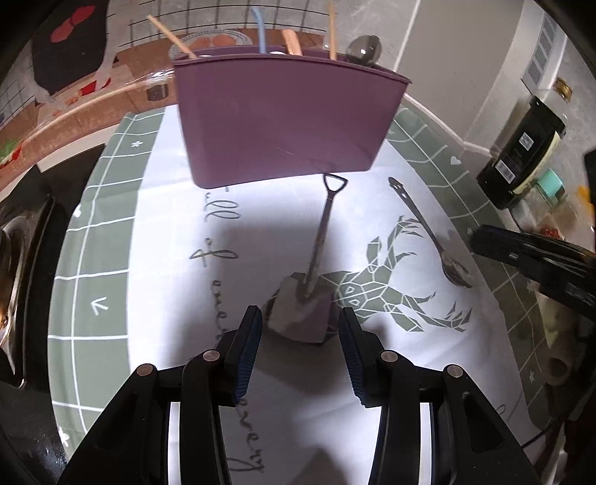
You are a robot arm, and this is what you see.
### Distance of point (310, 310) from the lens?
136 mm.

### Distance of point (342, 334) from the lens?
106 mm.

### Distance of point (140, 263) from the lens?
131 mm.

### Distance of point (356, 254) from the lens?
164 mm.

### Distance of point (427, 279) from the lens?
163 mm.

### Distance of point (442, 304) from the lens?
152 mm.

